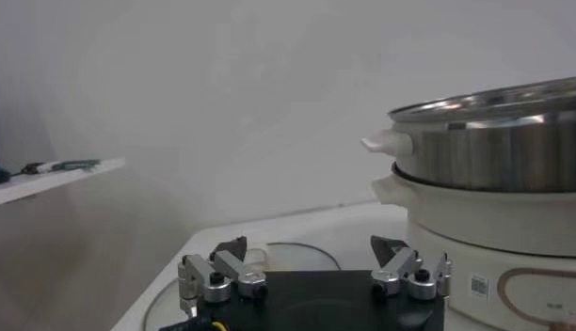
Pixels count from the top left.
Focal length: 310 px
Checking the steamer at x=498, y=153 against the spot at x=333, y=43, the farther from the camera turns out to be the spot at x=333, y=43.
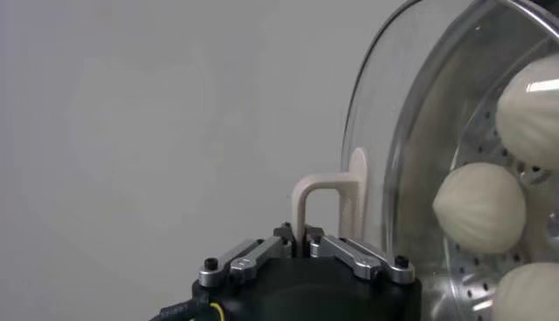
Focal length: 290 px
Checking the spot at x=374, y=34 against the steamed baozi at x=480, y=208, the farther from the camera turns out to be the spot at x=374, y=34.
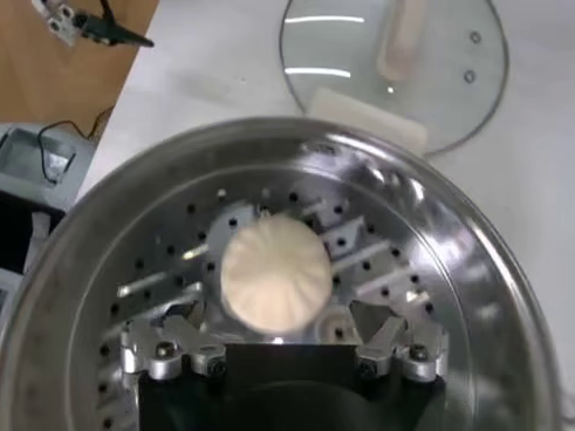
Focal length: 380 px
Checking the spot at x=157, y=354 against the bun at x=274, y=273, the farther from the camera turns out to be the bun at x=274, y=273.
